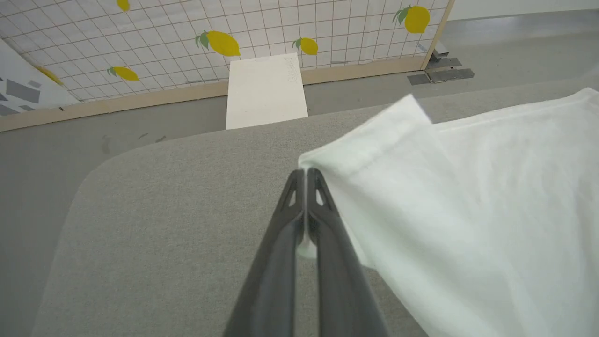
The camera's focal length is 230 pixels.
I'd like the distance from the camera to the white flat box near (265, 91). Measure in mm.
671mm
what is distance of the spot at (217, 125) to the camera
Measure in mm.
819mm
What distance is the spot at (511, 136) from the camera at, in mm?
276mm
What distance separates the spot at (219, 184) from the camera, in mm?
285mm
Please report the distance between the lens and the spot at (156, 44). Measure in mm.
668mm
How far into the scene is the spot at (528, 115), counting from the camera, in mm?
293mm
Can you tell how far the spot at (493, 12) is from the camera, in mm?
865mm
